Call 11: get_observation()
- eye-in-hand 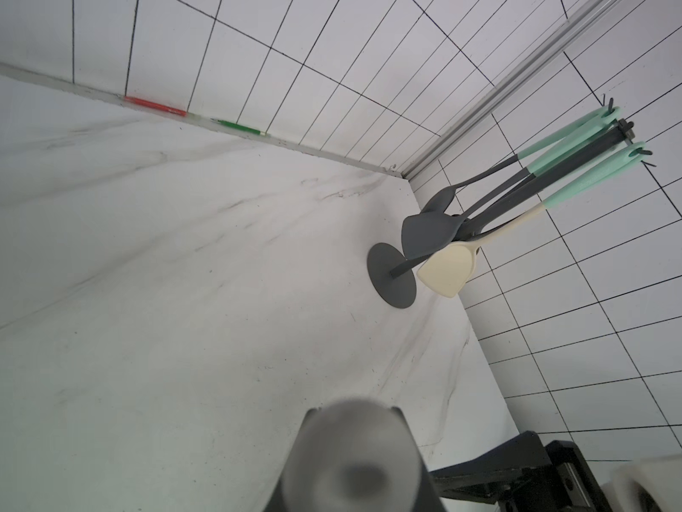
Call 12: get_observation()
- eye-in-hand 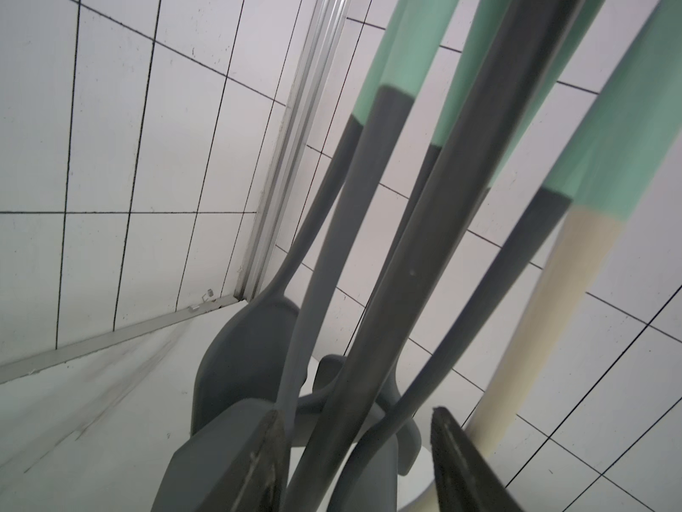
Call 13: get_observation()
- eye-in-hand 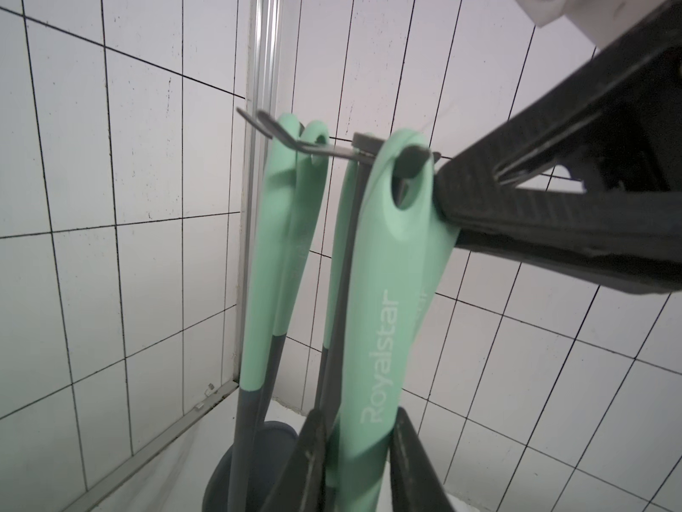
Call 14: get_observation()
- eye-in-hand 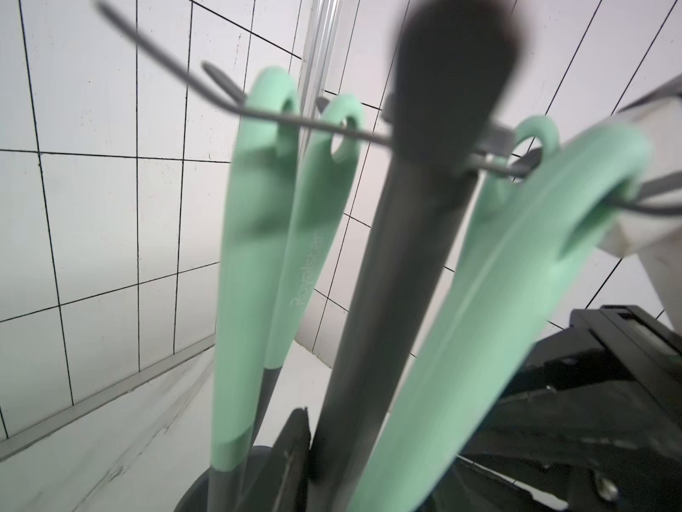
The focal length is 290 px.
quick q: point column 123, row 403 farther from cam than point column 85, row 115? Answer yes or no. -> Yes.
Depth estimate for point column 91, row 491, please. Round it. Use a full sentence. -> Measured from the camera, point column 91, row 491 is 30 cm away.
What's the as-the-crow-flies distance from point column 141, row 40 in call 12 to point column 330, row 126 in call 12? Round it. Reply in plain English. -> Straight-line distance, point column 141, row 40 in call 12 to point column 330, row 126 in call 12: 22 cm.
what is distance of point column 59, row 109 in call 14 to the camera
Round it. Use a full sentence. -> The image puts point column 59, row 109 in call 14 at a depth of 28 cm.
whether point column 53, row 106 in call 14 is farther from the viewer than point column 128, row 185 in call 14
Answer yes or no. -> No.
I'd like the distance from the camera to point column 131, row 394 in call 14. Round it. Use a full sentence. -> The distance between the lens and point column 131, row 394 in call 14 is 39 cm.
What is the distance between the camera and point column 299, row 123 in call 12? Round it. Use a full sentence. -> Measured from the camera, point column 299, row 123 in call 12 is 43 cm away.
